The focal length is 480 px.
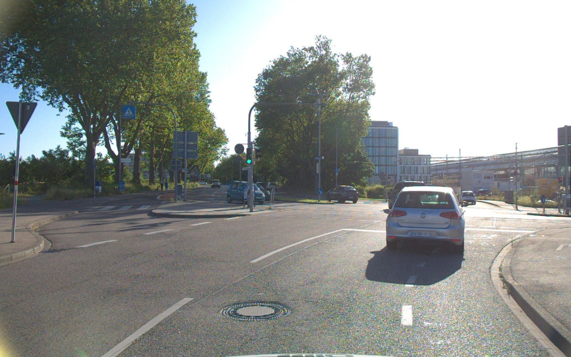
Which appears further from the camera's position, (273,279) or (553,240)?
(553,240)

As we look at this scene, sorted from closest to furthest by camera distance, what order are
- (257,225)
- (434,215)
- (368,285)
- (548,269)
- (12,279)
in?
(368,285)
(12,279)
(548,269)
(434,215)
(257,225)

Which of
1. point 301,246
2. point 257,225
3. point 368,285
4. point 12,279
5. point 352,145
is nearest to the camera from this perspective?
point 368,285

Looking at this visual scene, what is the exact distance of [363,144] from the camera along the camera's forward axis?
69682mm

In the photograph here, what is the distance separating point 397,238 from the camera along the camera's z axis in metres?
10.4

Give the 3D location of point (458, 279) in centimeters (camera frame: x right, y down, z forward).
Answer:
(268, 157, 766)

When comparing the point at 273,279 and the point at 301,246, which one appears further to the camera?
the point at 301,246

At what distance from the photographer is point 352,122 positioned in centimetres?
7119

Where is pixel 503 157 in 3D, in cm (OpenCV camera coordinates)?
(2697, -214, 6072)

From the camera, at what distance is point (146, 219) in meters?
19.3

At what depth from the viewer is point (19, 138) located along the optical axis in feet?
36.8

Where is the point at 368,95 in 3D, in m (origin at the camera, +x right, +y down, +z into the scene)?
(10.80, -10.56, 66.11)

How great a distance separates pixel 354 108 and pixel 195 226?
5618 cm

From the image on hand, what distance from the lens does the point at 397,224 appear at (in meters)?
10.4

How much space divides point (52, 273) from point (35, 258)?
165 cm

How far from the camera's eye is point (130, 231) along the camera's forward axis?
1469 centimetres

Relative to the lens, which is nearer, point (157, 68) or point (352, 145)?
point (157, 68)

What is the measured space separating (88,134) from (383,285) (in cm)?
4252

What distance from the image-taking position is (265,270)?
810cm

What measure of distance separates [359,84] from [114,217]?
49307 mm

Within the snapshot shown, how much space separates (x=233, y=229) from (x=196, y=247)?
14.9 ft

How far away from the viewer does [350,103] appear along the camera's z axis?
65612mm

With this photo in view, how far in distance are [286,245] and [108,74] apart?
31746 mm
